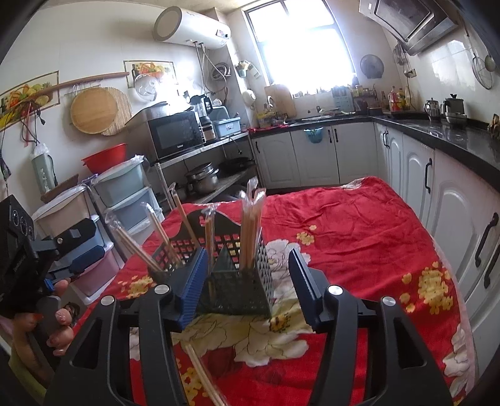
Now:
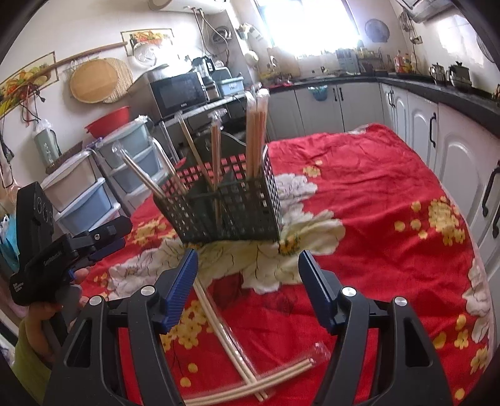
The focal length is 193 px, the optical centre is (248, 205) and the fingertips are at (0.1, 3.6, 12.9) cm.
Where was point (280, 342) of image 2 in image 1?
out of view
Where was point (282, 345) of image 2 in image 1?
out of view
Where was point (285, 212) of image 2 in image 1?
[277, 285]
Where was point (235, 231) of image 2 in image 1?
[228, 306]
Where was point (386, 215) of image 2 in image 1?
[376, 291]
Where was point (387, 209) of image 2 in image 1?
[378, 284]
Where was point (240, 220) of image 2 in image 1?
[233, 298]
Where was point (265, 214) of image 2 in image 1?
[257, 291]
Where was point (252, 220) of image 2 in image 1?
[244, 298]
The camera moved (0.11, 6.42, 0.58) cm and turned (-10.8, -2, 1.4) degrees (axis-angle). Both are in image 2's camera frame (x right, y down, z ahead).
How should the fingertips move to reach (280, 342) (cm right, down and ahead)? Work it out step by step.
In image 1: out of view, so can't triangulate
Depth ≈ 15.3 cm
Right of the camera ≈ 3.1 cm
Down from the camera ≈ 13.5 cm
From the fingertips = (right, down, depth) - fingertips = (3.1, 13.5, 15.3) - (0.1, 3.6, 12.9) = (3.0, 9.9, 2.4) cm
Between the fingers? no
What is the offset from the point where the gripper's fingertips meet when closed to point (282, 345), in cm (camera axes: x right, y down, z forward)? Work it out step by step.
In image 1: out of view, so can't triangulate
Depth ≈ 15.0 cm
Right of the camera ≈ 3.3 cm
Down from the camera ≈ 13.7 cm
From the fingertips = (right, down, depth) - fingertips = (3.3, 13.7, 15.0) - (0.1, 3.6, 12.9) = (3.2, 10.1, 2.1) cm
Between the fingers? no
